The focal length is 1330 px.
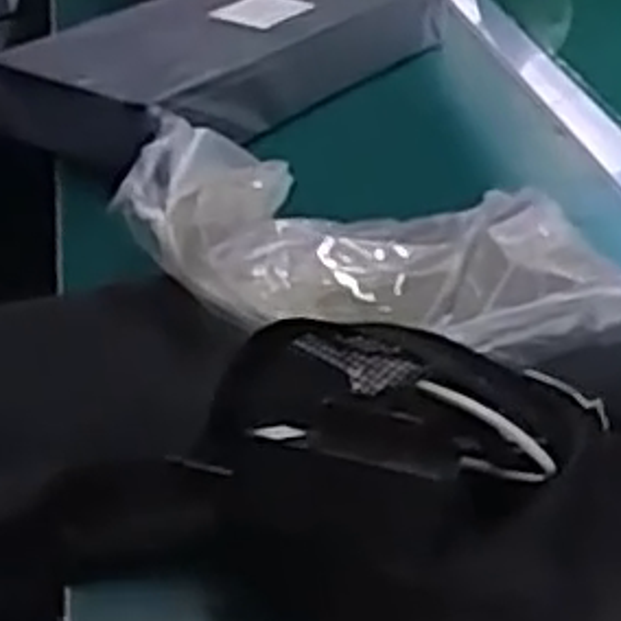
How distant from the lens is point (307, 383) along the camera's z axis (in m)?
0.526

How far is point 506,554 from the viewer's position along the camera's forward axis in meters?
0.470

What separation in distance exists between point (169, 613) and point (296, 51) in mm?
507

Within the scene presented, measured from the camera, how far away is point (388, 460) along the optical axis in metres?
0.473

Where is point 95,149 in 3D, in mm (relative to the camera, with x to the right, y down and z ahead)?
(-135, -101, 826)

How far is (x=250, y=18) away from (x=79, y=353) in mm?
432

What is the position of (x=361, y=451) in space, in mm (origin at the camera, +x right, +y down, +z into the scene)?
(18, 50, 473)

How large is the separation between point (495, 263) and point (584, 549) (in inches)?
8.11

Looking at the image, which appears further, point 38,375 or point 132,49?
point 132,49

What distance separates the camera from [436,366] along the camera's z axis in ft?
1.671

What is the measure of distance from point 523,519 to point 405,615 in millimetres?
55

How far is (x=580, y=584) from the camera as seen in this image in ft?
1.556

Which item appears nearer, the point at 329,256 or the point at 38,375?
the point at 38,375

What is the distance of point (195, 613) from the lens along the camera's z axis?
48.9 centimetres

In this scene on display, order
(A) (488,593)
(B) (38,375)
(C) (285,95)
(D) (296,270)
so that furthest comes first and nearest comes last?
(C) (285,95) > (D) (296,270) > (B) (38,375) > (A) (488,593)

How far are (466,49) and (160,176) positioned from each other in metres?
0.441

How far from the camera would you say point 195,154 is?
0.659 m

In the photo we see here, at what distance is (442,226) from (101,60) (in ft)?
0.862

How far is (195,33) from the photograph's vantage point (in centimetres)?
89.4

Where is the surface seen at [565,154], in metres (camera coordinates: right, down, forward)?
(0.172, -0.105, 0.888)

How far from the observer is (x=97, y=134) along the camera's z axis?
81.6 centimetres

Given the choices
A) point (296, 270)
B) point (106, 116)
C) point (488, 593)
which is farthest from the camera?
point (106, 116)
